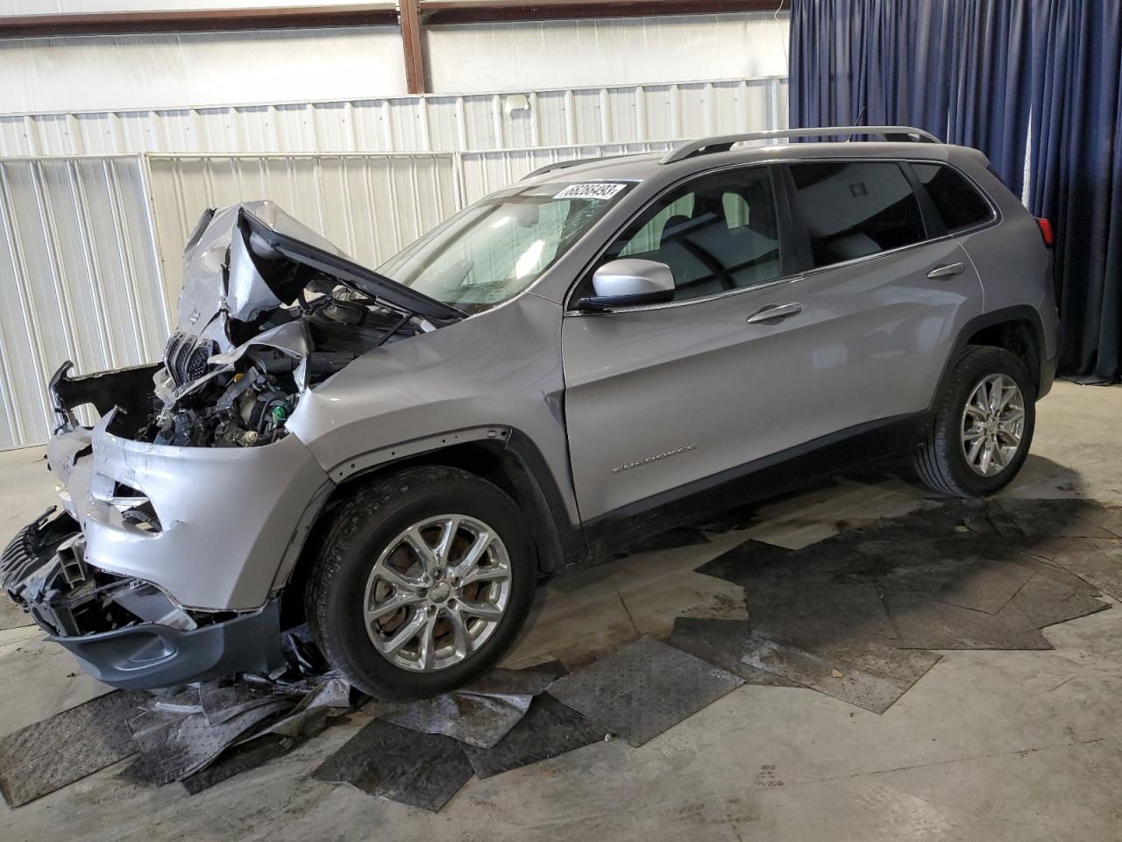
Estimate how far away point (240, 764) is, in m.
2.377
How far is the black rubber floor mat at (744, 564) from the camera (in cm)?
339.6
